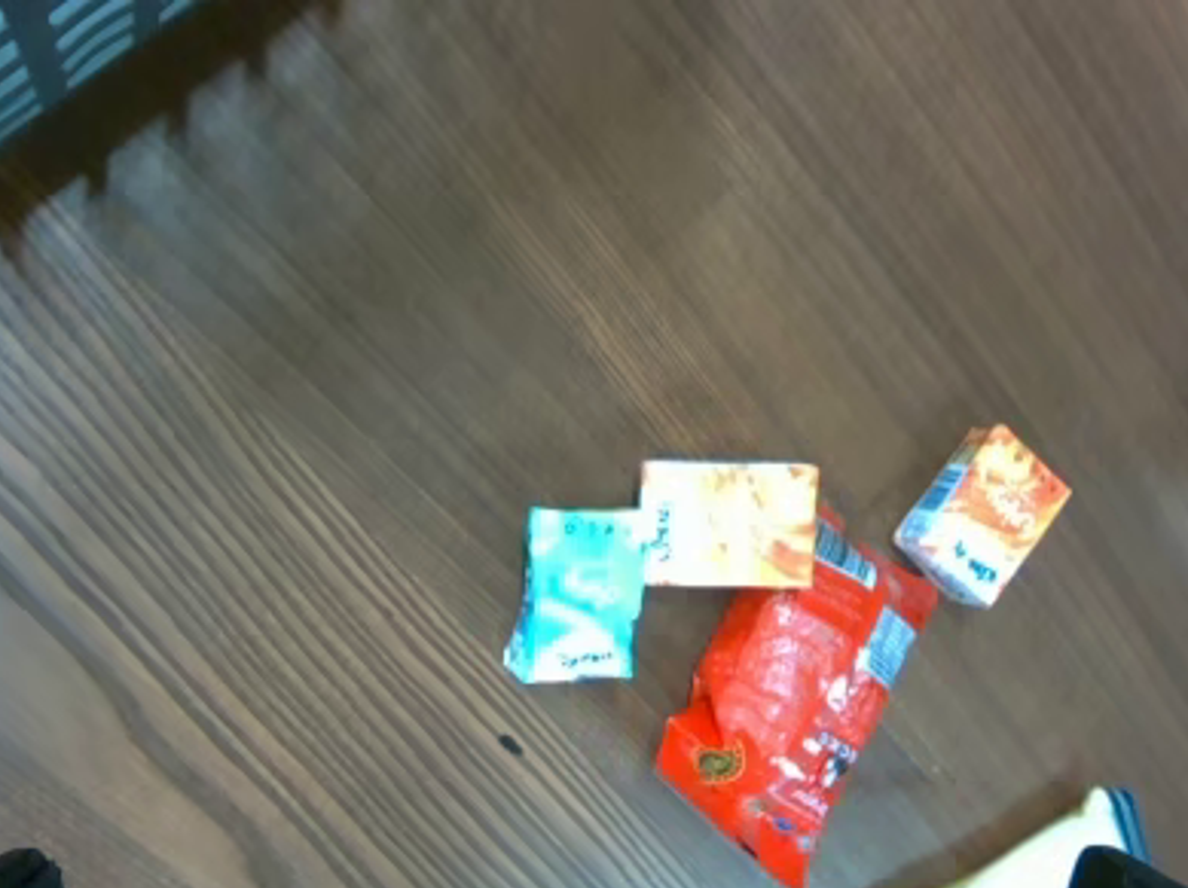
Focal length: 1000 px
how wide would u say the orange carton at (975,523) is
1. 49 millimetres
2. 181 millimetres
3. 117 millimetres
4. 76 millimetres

4. 76 millimetres

